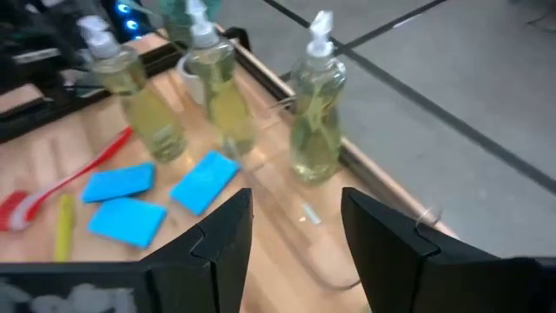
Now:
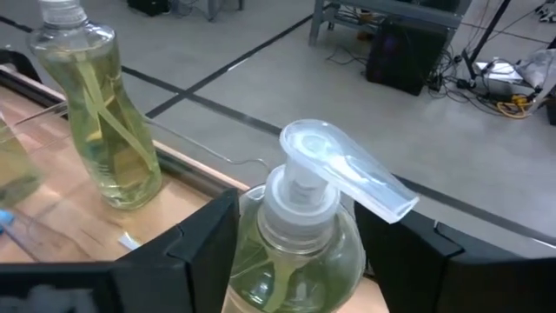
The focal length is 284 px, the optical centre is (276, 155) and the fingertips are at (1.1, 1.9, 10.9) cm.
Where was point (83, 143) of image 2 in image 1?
[297, 136]
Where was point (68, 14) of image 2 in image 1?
[323, 62]
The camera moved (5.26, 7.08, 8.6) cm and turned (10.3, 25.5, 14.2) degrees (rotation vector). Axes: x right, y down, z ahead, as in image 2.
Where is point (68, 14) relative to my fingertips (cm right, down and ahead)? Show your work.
Match in image 1: (323, 62)
Lens distortion: small
Corrected for the turn = (323, 62) rotated by (-10.3, -25.5, -14.2) degrees = (177, 121)
Shift in x = 177 − 68 = 109 px
Pixels from centre = 177 − 276 = -99 px
Depth = (focal length × move right − pixels from centre × move ahead) ÷ shift = (284 × 5.26 − (-99) × 8.6) ÷ 109 = (1493.84 − (-851.4)) ÷ 109 = 2345.24 ÷ 109 = 21.5 cm
Right of the camera ≈ -16.0 cm
Down from the camera ≈ -10.9 cm
Offset = (right, down, depth) − fingertips = (-16.0, -10.9, 21.5) − (1.1, 1.9, 10.9) = (-17.1, -12.8, 10.6) cm
If I closed now, would that point be between the fingertips? no
